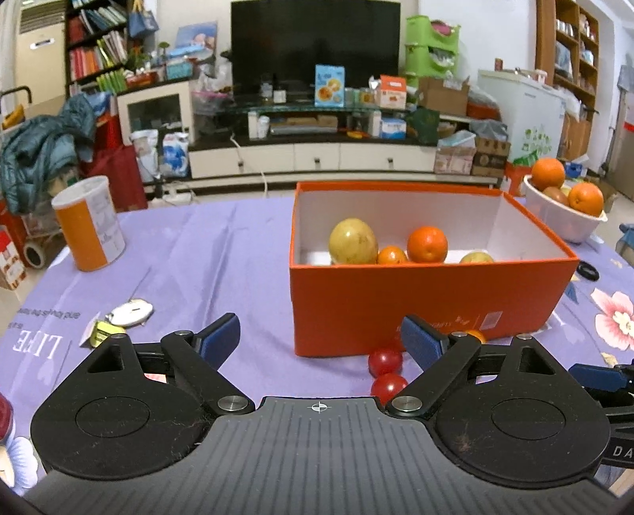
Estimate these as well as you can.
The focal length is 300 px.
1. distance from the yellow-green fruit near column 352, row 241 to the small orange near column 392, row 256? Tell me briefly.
Close to 5.1 cm.
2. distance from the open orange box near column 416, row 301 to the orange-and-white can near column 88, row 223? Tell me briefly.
Close to 42.8 cm.
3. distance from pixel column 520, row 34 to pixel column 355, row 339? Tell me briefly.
Close to 288.7 cm.
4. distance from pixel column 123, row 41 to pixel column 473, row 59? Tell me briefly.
Close to 252.4 cm.
